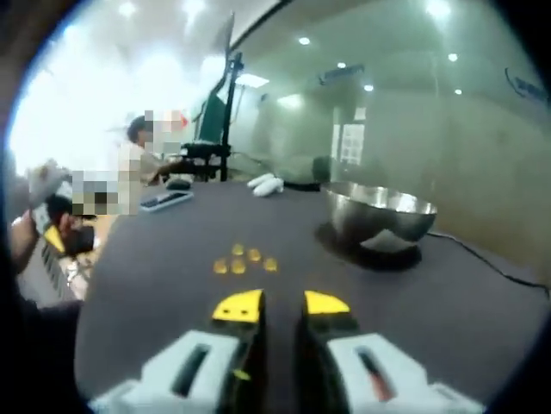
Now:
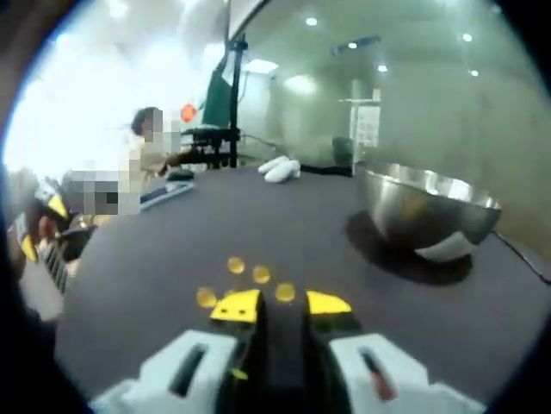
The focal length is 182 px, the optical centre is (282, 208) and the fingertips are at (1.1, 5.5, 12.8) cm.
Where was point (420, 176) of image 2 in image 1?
[374, 192]
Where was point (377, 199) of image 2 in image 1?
[335, 212]
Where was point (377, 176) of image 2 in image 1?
[335, 195]
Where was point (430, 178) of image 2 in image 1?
[382, 193]
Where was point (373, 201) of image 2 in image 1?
[332, 214]
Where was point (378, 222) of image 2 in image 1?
[338, 229]
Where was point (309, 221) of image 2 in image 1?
[288, 227]
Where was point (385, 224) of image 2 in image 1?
[343, 230]
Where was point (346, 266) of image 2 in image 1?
[317, 264]
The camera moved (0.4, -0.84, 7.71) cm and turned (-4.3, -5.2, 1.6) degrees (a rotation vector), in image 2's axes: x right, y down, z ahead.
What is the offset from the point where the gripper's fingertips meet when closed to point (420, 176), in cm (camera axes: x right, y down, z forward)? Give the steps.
In image 1: (374, 192)
Lens distortion: too large to triangulate
Estimated depth ~ 22.3 cm
Right of the camera ~ 21.9 cm
Down from the camera ~ -5.1 cm
Offset = (right, down, depth) - fingertips = (21.9, -5.1, 22.3) - (1.1, 5.5, 12.8) = (20.8, -10.6, 9.5) cm
Would closing now pinch that exact spot? no
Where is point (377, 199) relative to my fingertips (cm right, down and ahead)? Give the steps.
In image 1: (335, 212)
Lens distortion: too large to triangulate
Estimated depth ~ 14.7 cm
Right of the camera ~ 8.5 cm
Down from the camera ~ -0.8 cm
Offset = (right, down, depth) - fingertips = (8.5, -0.8, 14.7) - (1.1, 5.5, 12.8) = (7.4, -6.3, 1.9) cm
Would closing now pinch that exact spot? no
